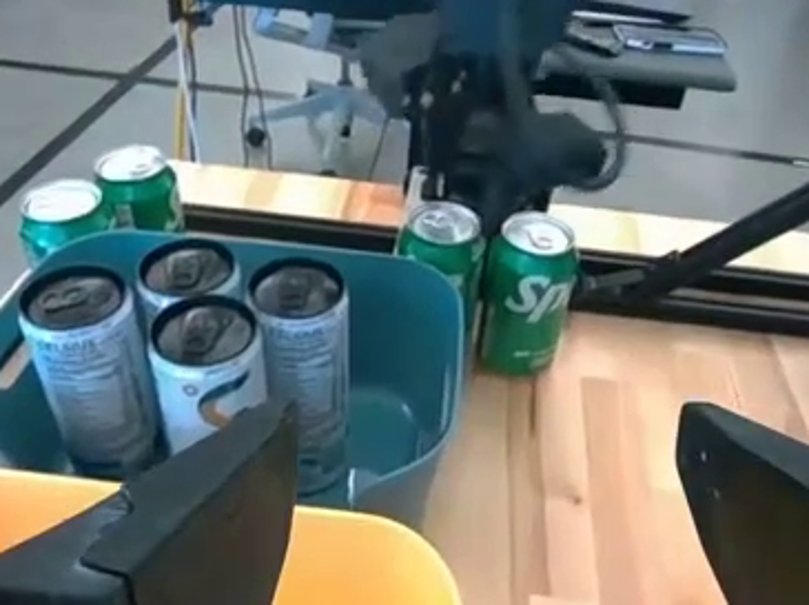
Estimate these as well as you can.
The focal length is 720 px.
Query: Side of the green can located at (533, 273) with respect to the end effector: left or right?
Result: Right.
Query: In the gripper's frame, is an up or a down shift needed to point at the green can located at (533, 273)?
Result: It's down.
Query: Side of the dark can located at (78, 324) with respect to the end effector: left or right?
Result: Left.
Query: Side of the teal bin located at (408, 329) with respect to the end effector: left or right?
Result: Left.
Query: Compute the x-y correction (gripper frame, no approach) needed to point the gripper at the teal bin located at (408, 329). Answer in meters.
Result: The gripper should go 0.025 m to the left and 0.131 m down.
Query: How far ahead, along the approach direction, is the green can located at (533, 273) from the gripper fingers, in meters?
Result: That'd be 0.393 m.
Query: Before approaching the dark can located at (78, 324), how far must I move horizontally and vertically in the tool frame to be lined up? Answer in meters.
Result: To line the gripper up with the dark can located at (78, 324) in its own frame, it should move 0.189 m to the left and 0.077 m down.
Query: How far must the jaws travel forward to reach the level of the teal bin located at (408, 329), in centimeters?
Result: Looks like 37.2 cm.
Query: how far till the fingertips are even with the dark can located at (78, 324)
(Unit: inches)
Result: 9.5 in more.
